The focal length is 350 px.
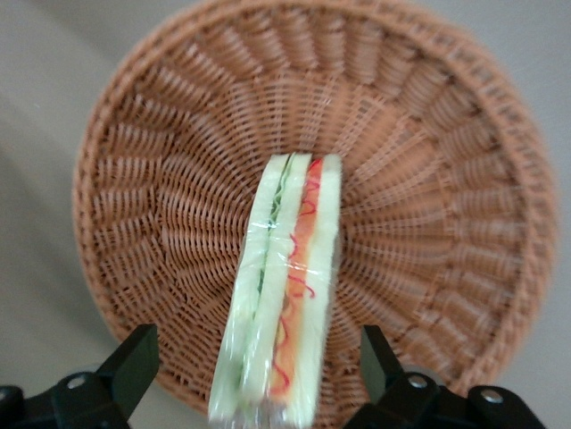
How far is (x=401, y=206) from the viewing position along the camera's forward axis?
0.775ft

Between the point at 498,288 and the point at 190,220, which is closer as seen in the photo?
the point at 498,288

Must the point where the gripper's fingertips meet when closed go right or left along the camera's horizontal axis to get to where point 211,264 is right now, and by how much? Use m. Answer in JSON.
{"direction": "left", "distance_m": 0.047}

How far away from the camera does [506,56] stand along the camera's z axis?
0.209 m

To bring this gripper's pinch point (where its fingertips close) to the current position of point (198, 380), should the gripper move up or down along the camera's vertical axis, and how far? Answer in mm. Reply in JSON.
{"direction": "down", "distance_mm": 72}

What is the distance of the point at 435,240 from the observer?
239 mm

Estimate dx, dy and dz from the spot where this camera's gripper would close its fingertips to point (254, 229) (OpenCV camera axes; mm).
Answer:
(-7, -47, 33)

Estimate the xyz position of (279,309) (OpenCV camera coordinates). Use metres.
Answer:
(-0.004, 0.045, 0.174)

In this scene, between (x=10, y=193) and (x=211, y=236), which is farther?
(x=10, y=193)

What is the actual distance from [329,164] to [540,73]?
0.138 meters

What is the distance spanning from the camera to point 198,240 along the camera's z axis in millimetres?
268

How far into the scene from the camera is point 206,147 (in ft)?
0.816

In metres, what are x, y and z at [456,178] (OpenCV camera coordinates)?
(0.108, -0.026, 0.221)

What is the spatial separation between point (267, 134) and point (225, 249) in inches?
3.63

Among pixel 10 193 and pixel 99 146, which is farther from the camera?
pixel 10 193

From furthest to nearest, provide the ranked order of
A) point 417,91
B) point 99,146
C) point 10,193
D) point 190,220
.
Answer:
point 10,193 → point 190,220 → point 99,146 → point 417,91

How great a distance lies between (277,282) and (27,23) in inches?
10.94

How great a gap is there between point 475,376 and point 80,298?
1.078 feet

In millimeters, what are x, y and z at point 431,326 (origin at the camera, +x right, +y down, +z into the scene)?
(103, 77, 247)

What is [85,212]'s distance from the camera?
0.766ft

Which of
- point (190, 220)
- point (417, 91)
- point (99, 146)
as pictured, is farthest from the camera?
point (190, 220)

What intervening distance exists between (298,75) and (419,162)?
0.098m

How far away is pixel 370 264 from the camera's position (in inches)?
9.90

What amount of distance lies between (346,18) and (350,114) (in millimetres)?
60

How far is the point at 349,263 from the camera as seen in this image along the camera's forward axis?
10.04 inches

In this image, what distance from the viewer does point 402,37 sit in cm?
17.5

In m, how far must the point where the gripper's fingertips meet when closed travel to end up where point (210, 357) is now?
0.136
